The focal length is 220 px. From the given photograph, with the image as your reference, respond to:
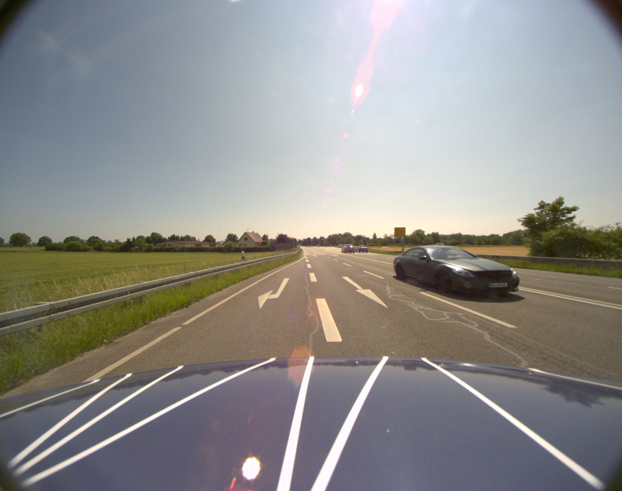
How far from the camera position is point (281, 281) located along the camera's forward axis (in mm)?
10607

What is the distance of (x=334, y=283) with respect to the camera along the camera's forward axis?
9521 mm

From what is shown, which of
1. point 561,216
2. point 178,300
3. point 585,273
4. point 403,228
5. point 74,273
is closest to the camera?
point 178,300

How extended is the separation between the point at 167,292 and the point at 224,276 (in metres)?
3.80

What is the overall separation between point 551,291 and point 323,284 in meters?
7.75

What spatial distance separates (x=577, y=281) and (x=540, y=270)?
4.32 metres

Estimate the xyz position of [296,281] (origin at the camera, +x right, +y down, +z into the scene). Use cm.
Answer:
(-74, 158, 1019)

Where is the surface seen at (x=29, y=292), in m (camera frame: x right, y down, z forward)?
(-16.10, 2.51, 12.43)

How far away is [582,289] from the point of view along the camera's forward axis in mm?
7652

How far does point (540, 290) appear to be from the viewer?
24.3 feet

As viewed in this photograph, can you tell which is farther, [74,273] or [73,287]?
[74,273]

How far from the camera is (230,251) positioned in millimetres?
75122

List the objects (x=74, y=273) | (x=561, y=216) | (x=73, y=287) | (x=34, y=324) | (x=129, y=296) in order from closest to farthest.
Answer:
(x=34, y=324) → (x=129, y=296) → (x=73, y=287) → (x=561, y=216) → (x=74, y=273)

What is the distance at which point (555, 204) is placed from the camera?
58.2ft

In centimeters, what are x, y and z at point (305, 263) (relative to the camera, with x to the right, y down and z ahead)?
(-67, 143, 2033)

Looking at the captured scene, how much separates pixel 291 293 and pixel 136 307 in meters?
4.27

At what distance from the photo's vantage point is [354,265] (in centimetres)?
1742

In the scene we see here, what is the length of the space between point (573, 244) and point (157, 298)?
79.0ft

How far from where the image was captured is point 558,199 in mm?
18341

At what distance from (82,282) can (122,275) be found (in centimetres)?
332

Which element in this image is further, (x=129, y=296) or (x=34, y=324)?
(x=129, y=296)

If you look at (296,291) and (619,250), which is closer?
(296,291)

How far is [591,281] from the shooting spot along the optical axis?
9655mm
